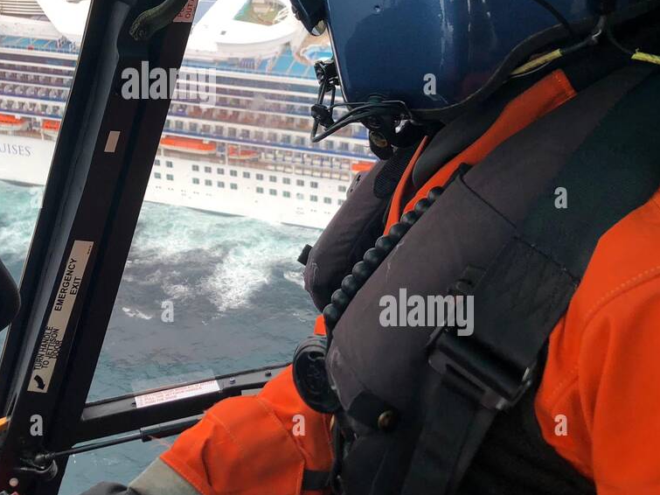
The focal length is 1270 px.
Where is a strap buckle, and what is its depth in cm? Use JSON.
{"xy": [476, 371], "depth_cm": 79.4}
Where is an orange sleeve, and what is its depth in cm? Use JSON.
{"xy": [256, 452], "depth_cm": 107.0}
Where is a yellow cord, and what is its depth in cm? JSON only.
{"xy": [635, 58], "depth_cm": 86.3}
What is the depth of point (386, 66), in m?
0.916
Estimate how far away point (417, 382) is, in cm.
84.9
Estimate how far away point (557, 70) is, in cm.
88.7
